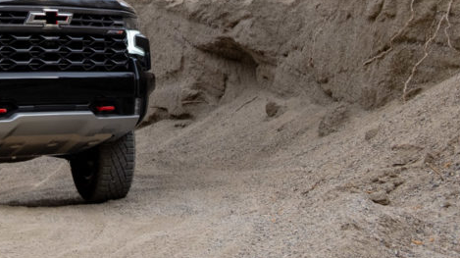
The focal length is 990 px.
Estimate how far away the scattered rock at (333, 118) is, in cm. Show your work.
Opposite edges: (317, 134), (347, 106)
Real span ≈ 38.5 cm
Apparent span = √((347 − 317)² + (134 − 106)²) = 41 px
Distance from the camera = focal length × real span ÷ apparent span = 990 × 38.5 ÷ 41 = 929.6 cm
